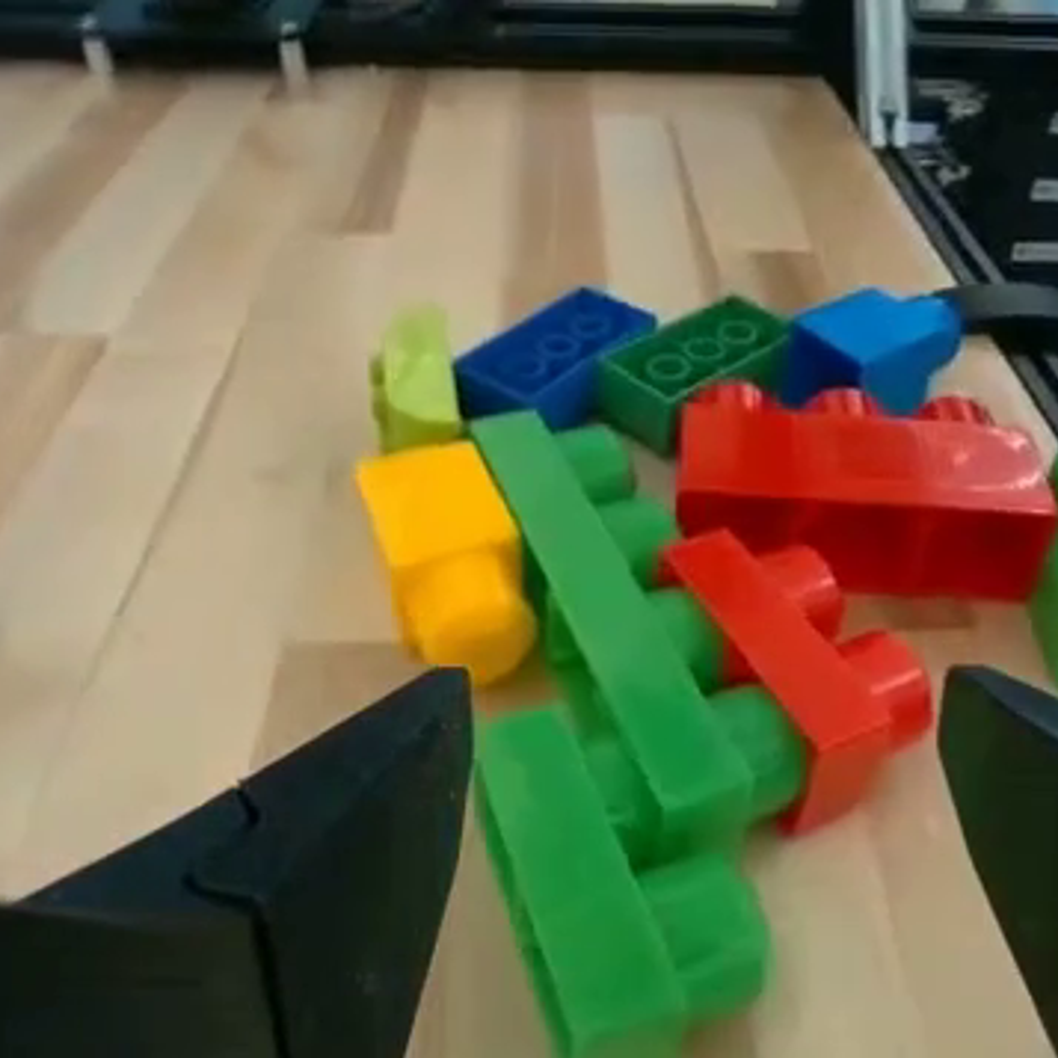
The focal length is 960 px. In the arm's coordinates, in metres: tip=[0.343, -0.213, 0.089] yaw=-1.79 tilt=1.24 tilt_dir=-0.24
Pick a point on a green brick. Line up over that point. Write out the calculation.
Green brick: pixel (606, 623)
Going straight down, the gripper lands at: (676, 985)
Gap right in the image ≈ -0.014 m
Gap up in the image ≈ 0.075 m
Image right, in the arm's axes = (cos(yaw), sin(yaw)) = (cos(-1.79), sin(-1.79)) = (-0.217, -0.976)
Image up, in the arm's axes = (-sin(yaw), cos(yaw)) = (0.976, -0.217)
Move = gap right · image right + gap up · image up = -0.014 · (-0.217, -0.976) + 0.075 · (0.976, -0.217) = (0.076, -0.003) m
Goal = tip + move = (0.343, -0.213) + (0.076, -0.003) = (0.419, -0.216) m
Distance to move = √(0.076² + (-0.003)²) = 0.076 m
Lined up already (within 0.02 m)? 0.076 ≥ 0.02, so no
